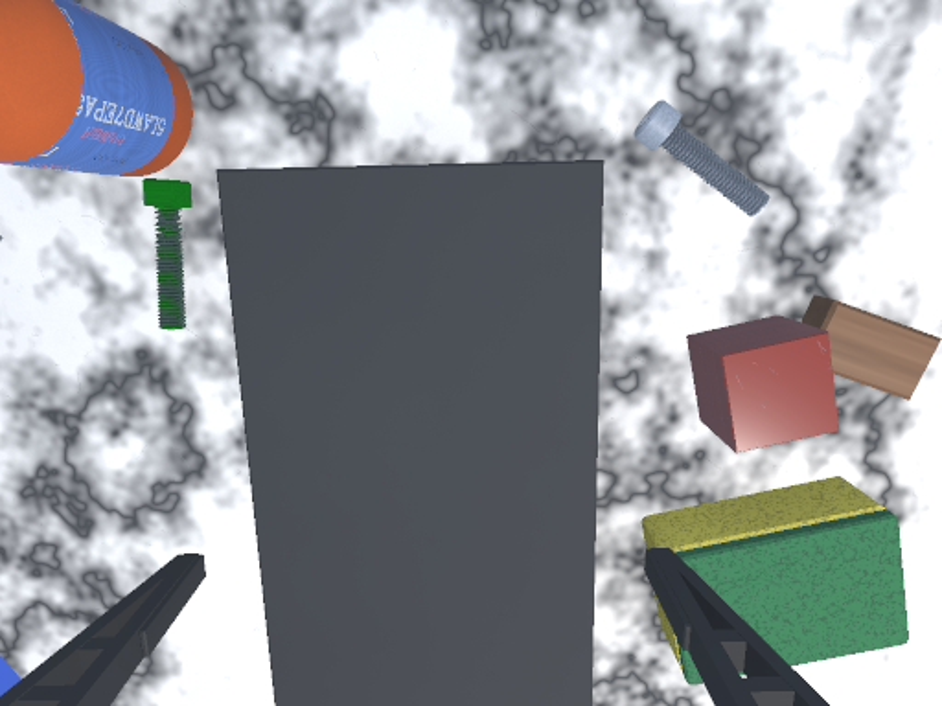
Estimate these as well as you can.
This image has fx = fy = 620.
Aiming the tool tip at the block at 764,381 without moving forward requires 4.4 in right and 0.6 in up.
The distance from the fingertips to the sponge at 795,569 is 6.5 in.
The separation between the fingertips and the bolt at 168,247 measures 6.5 in.
